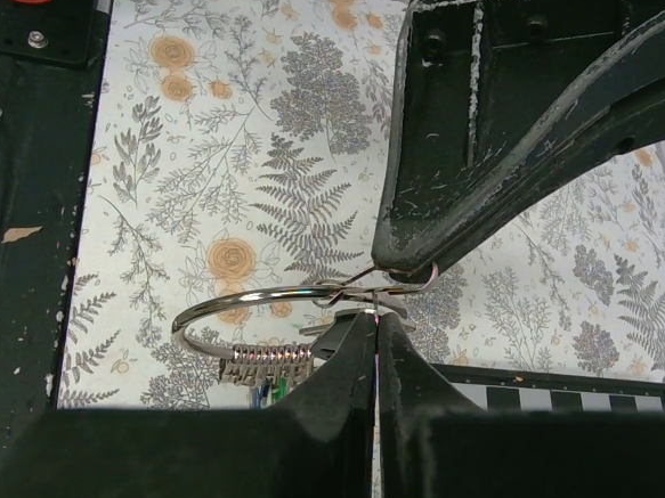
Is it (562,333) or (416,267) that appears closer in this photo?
(416,267)

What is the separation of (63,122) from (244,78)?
6.53 inches

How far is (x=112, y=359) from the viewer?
369 millimetres

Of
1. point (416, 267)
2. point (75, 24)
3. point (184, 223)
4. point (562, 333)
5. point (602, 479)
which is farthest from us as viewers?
point (562, 333)

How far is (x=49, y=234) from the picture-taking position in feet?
1.281

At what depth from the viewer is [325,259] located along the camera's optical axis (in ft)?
1.478

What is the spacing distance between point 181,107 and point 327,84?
0.153 metres

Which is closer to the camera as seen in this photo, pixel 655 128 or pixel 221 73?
pixel 655 128

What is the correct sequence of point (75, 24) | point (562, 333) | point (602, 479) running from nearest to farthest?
point (602, 479), point (75, 24), point (562, 333)

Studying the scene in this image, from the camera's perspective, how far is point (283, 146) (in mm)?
484

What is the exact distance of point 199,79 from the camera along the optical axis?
0.484m

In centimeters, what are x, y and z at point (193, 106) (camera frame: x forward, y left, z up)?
(47.1, 12.7, 13.1)

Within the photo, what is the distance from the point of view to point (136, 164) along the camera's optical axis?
43.3 centimetres

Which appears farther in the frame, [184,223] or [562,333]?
[562,333]

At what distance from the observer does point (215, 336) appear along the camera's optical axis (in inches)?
15.62

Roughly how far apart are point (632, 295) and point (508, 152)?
20.61 inches

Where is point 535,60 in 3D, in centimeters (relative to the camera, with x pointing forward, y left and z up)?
(14.0, -5.9, 5.5)

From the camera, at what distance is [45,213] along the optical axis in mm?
395

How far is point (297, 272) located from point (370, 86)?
0.239 metres

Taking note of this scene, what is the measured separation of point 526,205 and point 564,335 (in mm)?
412

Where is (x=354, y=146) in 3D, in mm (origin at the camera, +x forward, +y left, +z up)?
(509, -23, 105)

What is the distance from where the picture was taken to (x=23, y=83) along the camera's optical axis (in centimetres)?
43.0

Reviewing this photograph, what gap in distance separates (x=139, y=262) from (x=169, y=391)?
10.4 cm
